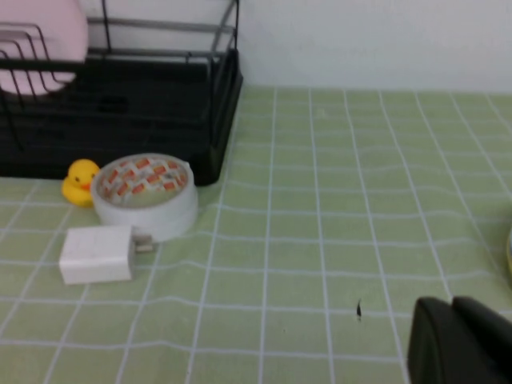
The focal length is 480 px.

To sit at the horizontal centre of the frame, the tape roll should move right.
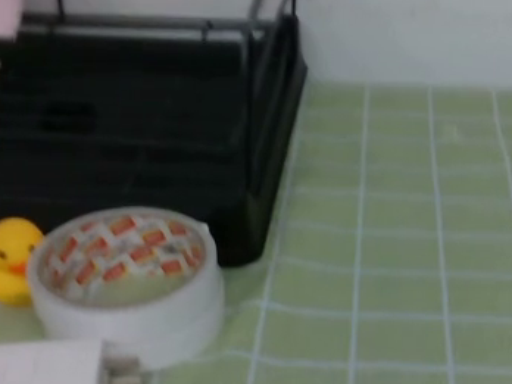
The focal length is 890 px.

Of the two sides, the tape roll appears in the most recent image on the left.
